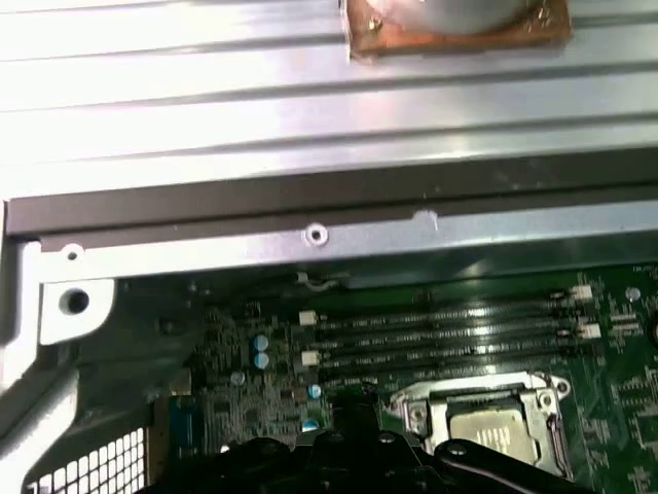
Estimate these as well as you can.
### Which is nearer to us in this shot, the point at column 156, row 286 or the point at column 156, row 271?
the point at column 156, row 271

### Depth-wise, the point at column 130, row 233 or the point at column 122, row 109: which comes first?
the point at column 130, row 233

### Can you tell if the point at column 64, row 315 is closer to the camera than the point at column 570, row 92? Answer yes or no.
yes

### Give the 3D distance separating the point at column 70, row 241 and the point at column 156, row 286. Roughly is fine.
2 inches

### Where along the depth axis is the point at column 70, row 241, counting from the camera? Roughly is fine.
3 inches

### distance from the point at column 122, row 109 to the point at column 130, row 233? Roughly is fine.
9 inches

